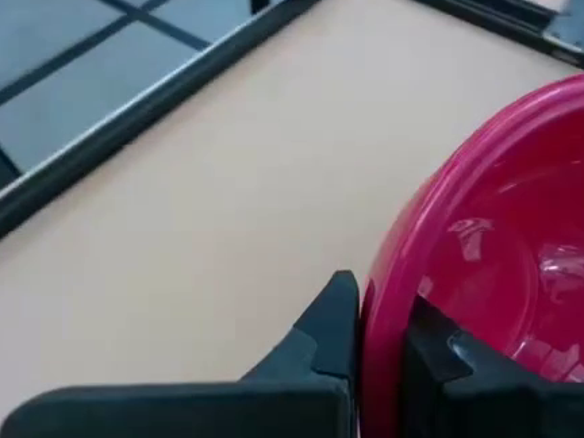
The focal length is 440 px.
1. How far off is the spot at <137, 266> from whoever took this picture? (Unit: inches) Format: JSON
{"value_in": 14.9}
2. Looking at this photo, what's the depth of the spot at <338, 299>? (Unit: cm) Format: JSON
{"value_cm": 8.9}
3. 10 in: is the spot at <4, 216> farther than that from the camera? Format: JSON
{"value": true}
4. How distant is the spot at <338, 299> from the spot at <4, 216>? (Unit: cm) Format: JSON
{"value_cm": 39.7}
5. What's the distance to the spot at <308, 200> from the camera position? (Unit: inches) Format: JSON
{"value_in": 16.3}
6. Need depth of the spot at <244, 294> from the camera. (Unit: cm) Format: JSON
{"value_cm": 36.2}
